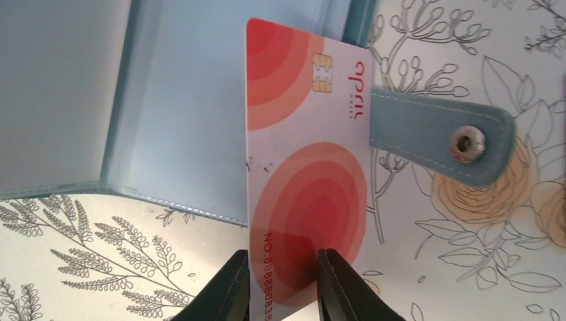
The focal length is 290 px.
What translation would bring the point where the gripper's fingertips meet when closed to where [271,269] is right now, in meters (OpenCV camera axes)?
(-0.006, -0.003, -0.011)

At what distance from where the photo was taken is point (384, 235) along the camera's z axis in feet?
0.372

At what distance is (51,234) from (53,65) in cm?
6.7

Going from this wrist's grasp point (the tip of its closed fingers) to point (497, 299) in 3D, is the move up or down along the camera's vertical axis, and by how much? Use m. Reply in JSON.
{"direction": "down", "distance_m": 0.021}

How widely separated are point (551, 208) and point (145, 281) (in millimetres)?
165

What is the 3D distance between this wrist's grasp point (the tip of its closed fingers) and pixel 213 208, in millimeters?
38

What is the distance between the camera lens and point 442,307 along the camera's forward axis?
0.116 metres

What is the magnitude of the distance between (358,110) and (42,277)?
0.469ft

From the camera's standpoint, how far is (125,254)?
0.115m

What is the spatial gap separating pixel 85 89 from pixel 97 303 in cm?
8.7

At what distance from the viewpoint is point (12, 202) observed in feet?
0.375

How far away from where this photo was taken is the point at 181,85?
0.106 m

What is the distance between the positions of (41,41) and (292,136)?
0.105 metres

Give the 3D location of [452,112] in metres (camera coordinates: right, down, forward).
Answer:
(0.051, -0.015, 0.086)

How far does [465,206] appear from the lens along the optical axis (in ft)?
0.366

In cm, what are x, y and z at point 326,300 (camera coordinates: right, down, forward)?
(1.2, 4.0, 8.2)

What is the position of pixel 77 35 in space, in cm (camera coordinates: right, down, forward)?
(-7.8, -4.8, 10.8)

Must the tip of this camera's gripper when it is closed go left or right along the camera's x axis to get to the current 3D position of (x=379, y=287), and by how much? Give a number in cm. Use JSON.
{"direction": "right", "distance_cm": 3.7}

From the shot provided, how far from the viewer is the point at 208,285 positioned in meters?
0.067

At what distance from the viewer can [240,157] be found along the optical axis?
10.7 centimetres

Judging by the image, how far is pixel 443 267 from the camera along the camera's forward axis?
11.4 cm

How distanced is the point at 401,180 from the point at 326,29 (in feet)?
0.208
